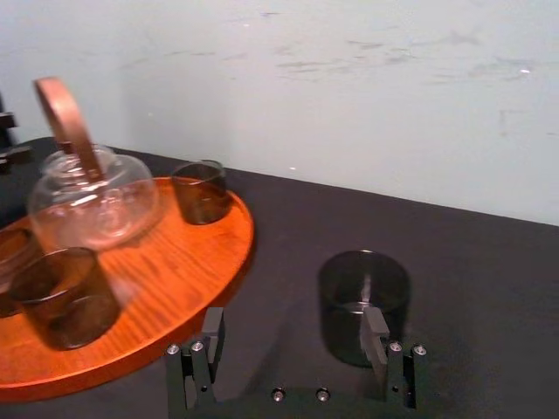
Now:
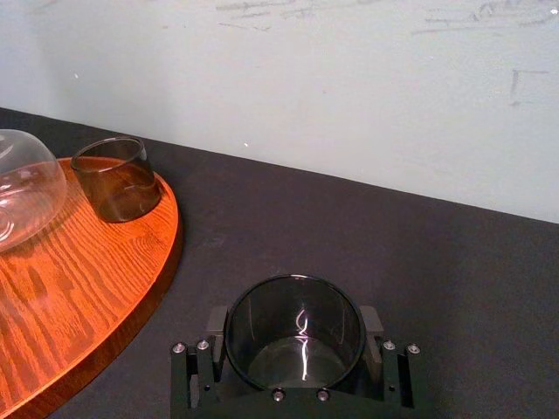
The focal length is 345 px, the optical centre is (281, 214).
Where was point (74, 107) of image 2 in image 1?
[145, 140]
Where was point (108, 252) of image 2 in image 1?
[198, 245]
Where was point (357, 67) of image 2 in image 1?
[385, 108]
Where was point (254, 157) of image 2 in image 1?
[299, 178]
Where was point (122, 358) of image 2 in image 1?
[226, 310]
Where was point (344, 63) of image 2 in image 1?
[375, 105]
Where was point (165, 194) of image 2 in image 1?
[235, 204]
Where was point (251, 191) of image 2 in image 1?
[301, 202]
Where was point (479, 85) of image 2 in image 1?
[477, 121]
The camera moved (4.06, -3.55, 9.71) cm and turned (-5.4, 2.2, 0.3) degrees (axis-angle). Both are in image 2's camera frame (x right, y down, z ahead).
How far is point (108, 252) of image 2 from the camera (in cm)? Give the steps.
Same point in image 1: (198, 245)
Lens distortion: small
Corrected for the turn = (198, 245) rotated by (5.4, -2.2, -0.3) degrees = (184, 213)
Shift in x = 184 − 108 = 76 px
Pixels from centre = 184 − 281 = -97 px
Depth = (focal length × move right − pixels from centre × move ahead) ÷ shift = (345 × 4.06 − (-97) × 9.71) ÷ 76 = (1400.7 − (-941.87)) ÷ 76 = 2342.57 ÷ 76 = 30.8 cm
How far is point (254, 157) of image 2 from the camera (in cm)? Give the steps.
Same point in image 1: (299, 178)
Lens distortion: small
Corrected for the turn = (299, 178) rotated by (5.4, -2.2, -0.3) degrees = (286, 145)
Shift in x = 286 − 254 = 32 px
Pixels from centre = 286 − 281 = 5 px
Depth = (focal length × move right − pixels from centre × move ahead) ÷ shift = (345 × 4.06 − 5 × 9.71) ÷ 32 = (1400.7 − 48.55) ÷ 32 = 1352.15 ÷ 32 = 42.3 cm
